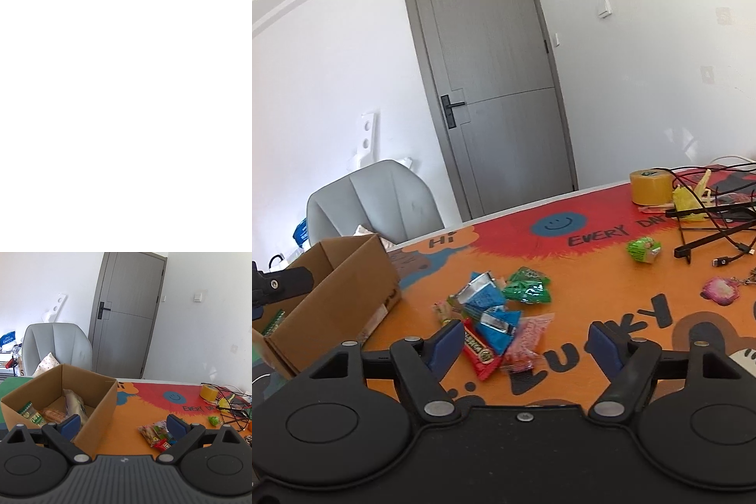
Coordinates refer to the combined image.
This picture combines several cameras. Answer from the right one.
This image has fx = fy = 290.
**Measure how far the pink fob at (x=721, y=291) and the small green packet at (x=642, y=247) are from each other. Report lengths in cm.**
~10.5 cm

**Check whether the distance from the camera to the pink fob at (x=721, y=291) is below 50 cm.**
yep

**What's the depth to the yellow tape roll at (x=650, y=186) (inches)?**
~17.1 in

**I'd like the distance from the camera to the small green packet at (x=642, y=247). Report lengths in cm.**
~30.1 cm

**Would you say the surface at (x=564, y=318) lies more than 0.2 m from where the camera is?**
yep

